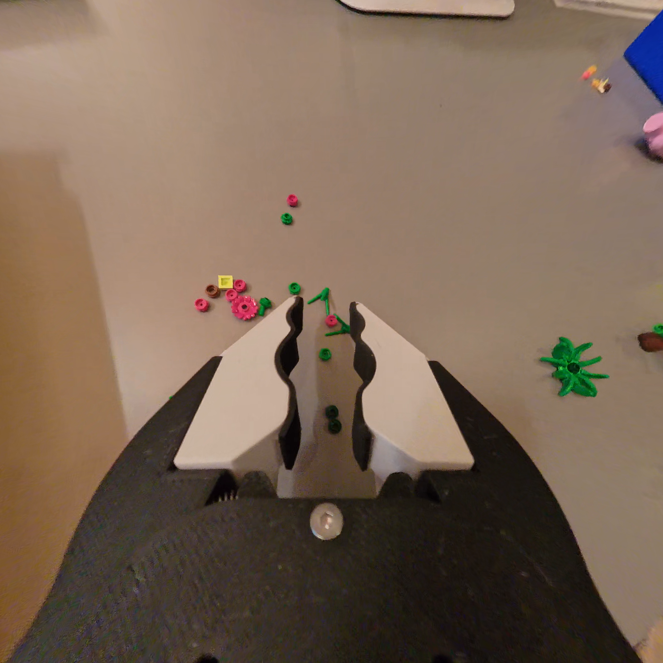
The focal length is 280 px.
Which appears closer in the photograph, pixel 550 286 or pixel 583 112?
pixel 550 286

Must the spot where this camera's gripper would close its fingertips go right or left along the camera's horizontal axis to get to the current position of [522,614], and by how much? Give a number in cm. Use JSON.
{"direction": "right", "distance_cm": 2.8}

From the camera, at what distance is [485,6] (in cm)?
30.1

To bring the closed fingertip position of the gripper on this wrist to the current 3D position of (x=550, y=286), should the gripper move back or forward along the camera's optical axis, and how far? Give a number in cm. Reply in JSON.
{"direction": "forward", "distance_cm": 7.5}

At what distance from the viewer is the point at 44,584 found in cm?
12.1

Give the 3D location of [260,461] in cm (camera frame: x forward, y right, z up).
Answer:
(6.6, -1.7, -3.1)

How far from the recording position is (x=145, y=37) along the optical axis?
204 mm

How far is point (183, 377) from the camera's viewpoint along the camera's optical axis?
0.153 meters

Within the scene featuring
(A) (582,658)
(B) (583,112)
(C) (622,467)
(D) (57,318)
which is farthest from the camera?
(B) (583,112)

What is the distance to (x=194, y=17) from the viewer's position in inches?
8.61

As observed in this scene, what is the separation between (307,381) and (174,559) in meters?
0.123

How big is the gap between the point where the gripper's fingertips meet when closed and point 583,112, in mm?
378

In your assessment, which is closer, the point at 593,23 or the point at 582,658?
the point at 582,658

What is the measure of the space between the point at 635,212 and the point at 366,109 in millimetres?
281

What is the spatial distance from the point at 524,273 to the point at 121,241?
28.7cm

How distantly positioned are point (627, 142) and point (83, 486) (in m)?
0.547

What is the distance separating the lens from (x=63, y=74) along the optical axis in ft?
0.600

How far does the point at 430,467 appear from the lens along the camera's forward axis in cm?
6.3

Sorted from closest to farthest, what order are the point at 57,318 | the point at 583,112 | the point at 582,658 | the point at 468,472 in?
the point at 582,658 → the point at 468,472 → the point at 57,318 → the point at 583,112

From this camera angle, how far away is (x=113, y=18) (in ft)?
0.662

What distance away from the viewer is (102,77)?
18.8 cm

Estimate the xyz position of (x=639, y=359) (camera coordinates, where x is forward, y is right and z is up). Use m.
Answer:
(0.227, 0.251, -0.023)

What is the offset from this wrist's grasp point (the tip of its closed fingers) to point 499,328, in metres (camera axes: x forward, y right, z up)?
(0.054, 0.124, -0.012)

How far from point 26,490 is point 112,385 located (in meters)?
0.055

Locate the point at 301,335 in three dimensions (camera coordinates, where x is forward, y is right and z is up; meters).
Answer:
(0.174, -0.019, -0.002)

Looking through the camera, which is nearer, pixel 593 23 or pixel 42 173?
pixel 42 173

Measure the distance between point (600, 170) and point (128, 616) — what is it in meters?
0.434
